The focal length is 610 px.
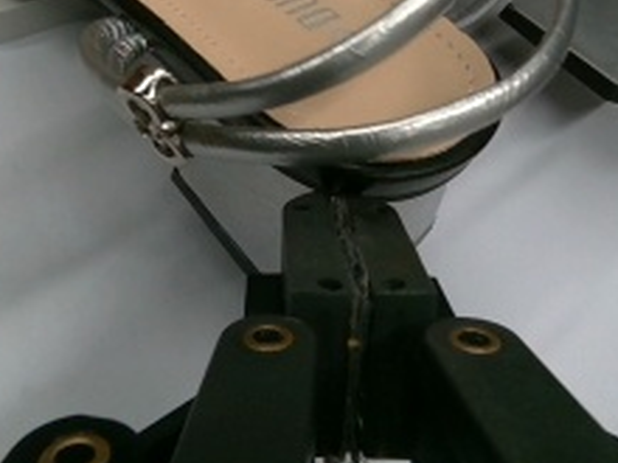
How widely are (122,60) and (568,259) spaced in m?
0.150

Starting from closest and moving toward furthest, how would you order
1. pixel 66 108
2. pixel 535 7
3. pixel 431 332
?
pixel 431 332 → pixel 66 108 → pixel 535 7

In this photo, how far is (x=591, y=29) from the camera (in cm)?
18.7

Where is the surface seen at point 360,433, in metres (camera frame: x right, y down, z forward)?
(0.006, 0.025, 0.077)

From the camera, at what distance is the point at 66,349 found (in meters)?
0.144

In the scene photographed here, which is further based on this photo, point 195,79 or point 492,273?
point 492,273

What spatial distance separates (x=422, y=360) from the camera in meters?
0.071

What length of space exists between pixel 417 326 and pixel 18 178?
0.127m

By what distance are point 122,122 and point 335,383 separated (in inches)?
4.96

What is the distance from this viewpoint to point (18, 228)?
0.154m

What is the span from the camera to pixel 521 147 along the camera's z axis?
210 millimetres

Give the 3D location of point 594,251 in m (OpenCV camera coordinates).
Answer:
(0.090, 0.006, 0.196)

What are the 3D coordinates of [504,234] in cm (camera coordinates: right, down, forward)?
(6.0, 0.1, 19.1)

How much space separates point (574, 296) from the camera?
0.186m

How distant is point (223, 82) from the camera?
0.089 meters

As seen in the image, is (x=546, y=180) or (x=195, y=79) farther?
(x=546, y=180)

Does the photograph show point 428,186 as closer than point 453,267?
Yes

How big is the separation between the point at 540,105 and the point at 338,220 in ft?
0.527

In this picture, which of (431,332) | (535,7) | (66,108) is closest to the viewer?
(431,332)

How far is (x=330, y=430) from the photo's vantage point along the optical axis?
2.96 inches

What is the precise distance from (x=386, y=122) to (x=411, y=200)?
2.5 centimetres

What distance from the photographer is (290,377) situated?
0.205ft

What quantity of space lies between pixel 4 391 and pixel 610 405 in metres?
0.157
